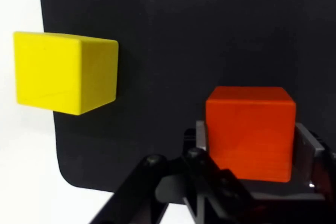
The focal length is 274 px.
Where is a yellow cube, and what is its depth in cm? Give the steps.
Pixel: (58, 72)
Opposite edges: (62, 112), (66, 34)
Apparent size = sqrt((66 - 62)^2 + (112 - 34)^2) = 78 px
True size ≈ 5.1 cm
Depth = focal length * true size / apparent size = 274 * 5.1 / 78 = 17.9 cm
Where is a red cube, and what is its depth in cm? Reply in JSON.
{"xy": [249, 132], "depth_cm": 15.9}
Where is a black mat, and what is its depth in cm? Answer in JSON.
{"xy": [171, 31], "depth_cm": 21.0}
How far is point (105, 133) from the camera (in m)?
0.241
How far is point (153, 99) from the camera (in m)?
0.225
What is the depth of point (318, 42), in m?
0.193
